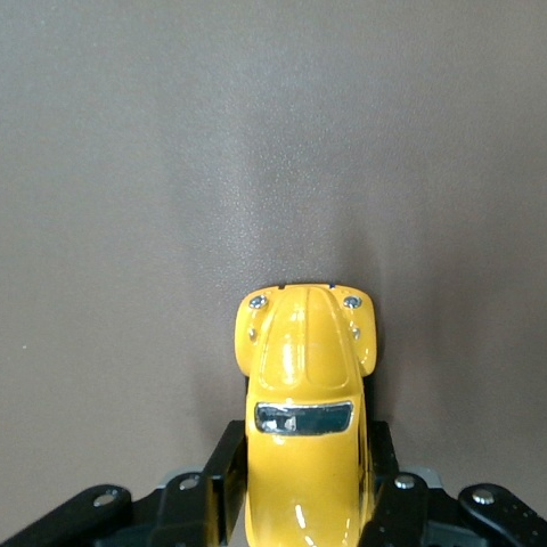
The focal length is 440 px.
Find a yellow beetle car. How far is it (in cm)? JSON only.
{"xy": [304, 336], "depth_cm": 13.8}
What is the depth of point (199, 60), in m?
0.152
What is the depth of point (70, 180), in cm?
15.9
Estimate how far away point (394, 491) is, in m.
0.112
